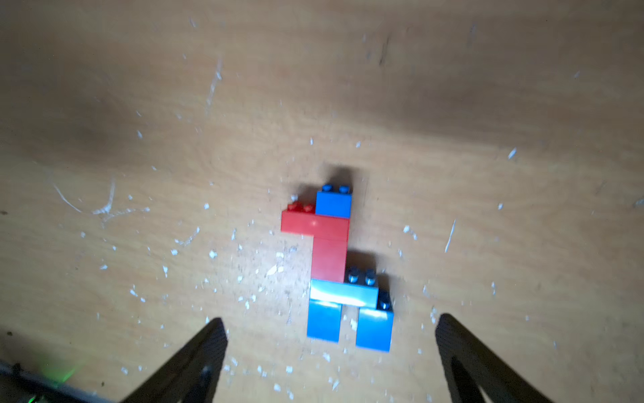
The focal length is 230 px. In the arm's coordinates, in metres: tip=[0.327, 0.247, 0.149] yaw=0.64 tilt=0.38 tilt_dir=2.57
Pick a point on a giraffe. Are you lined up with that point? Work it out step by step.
Giraffe: pixel (334, 266)
Spot straight below the gripper: (343, 249)
Offset right in the picture ≈ -0.007 m
Offset up in the picture ≈ -0.015 m
Picture right, in the arm's axes = (cos(yaw), sin(yaw)) = (cos(0.64), sin(0.64)) = (0.802, 0.597)
Picture up, in the arm's axes = (-sin(yaw), cos(yaw)) = (-0.597, 0.802)
Move = offset right × picture right + offset up × picture up = -0.007 × (0.802, 0.597) + (-0.015) × (-0.597, 0.802) = (0.003, -0.016) m
Target = tip + move = (0.327, 0.247) + (0.003, -0.016) = (0.330, 0.231) m
Length of the move = √(0.003² + (-0.016)²) = 0.016 m
Lined up (within 0.02 m)? 0.016 < 0.02, so yes
